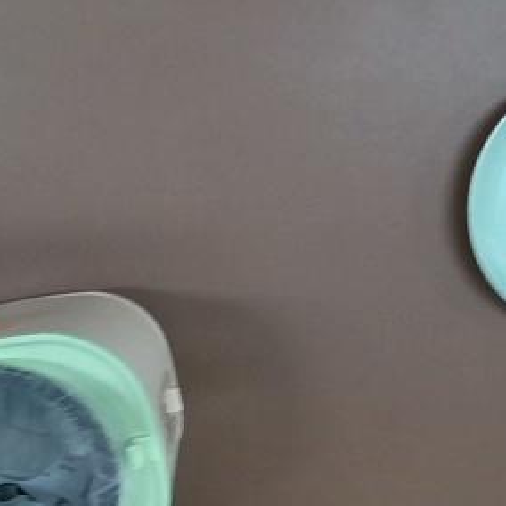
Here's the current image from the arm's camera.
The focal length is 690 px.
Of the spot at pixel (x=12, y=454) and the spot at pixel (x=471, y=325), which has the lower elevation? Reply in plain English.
The spot at pixel (x=471, y=325) is lower.
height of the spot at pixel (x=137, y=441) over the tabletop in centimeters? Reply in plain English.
Its height is 17 cm.
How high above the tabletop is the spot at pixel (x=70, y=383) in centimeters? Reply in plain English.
Its height is 17 cm.
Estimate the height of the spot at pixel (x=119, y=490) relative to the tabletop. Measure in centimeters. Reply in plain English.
Its height is 17 cm.
